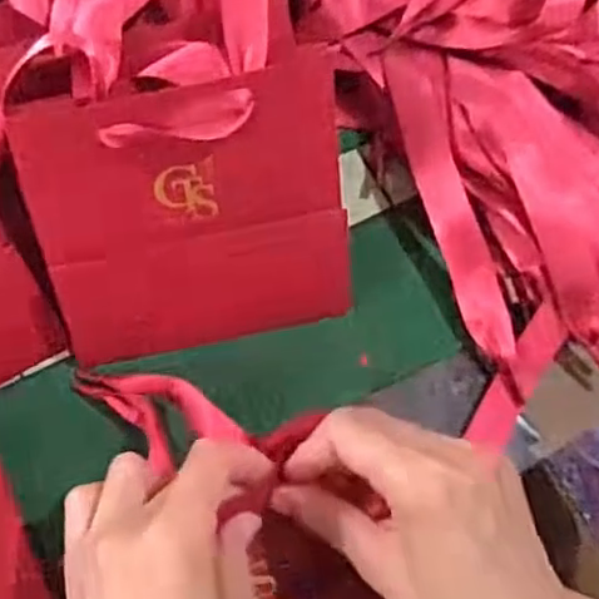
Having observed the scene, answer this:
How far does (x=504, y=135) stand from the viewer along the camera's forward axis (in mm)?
407

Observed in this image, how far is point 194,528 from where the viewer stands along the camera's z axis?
28.7 cm

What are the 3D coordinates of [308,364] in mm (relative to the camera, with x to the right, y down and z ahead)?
(4, 36, 439)

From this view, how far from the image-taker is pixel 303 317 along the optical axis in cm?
39.8

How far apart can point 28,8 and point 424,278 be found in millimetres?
237

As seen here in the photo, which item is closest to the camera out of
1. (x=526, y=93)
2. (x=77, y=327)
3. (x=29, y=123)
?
(x=29, y=123)

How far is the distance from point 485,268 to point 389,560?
15.9 cm

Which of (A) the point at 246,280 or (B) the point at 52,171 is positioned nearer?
(B) the point at 52,171

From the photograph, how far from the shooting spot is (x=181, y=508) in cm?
28.7

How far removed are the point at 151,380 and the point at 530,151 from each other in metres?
0.22

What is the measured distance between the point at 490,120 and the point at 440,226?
2.25 inches

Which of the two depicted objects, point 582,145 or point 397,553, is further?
point 582,145

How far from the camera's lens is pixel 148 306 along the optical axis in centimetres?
38.3

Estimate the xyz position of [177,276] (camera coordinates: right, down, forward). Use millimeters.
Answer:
(-60, -11, 378)

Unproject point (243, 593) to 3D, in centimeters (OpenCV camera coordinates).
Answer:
(-2.3, 11.7, 31.1)

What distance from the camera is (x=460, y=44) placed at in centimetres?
42.7

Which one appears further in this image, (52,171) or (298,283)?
(298,283)

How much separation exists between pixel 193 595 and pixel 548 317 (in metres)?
0.23

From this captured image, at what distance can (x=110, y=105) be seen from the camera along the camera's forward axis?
0.33 metres

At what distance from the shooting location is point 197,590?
0.919 ft

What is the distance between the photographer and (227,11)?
0.33 metres

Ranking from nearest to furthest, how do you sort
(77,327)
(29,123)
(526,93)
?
(29,123)
(77,327)
(526,93)

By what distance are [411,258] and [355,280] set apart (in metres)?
0.03
